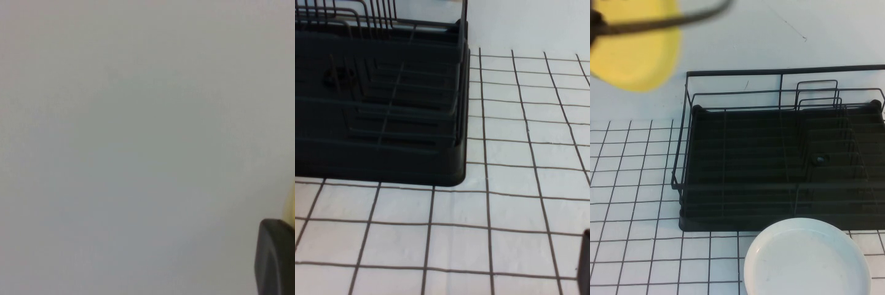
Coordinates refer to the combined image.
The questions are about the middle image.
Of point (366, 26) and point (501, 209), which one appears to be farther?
point (366, 26)

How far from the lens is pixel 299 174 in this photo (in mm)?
373

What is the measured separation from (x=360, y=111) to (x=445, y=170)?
13.0 centimetres

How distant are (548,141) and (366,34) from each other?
29.6 centimetres

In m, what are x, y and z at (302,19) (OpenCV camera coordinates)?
(-0.211, -0.194, 0.576)

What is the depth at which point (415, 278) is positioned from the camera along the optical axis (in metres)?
0.30

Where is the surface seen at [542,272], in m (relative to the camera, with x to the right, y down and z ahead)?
(0.083, 0.104, 0.305)

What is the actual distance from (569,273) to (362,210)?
0.19 meters

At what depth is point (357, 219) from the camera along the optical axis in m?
0.34

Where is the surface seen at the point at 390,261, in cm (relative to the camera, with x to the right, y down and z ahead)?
(-4.2, 9.4, 30.6)

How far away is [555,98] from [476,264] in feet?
0.94

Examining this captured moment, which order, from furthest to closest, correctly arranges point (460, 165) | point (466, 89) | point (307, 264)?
point (466, 89) → point (460, 165) → point (307, 264)

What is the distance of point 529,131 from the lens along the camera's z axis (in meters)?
0.44

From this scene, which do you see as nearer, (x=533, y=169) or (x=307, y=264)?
(x=307, y=264)

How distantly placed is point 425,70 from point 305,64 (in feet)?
0.55

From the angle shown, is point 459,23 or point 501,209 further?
point 459,23

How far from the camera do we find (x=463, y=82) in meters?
0.46

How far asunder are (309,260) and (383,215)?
2.75 inches

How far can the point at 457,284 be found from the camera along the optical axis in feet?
0.96

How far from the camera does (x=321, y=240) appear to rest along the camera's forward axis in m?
0.32

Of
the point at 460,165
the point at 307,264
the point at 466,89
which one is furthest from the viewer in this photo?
the point at 466,89

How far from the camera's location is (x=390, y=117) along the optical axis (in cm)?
41.5

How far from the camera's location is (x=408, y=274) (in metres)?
0.30
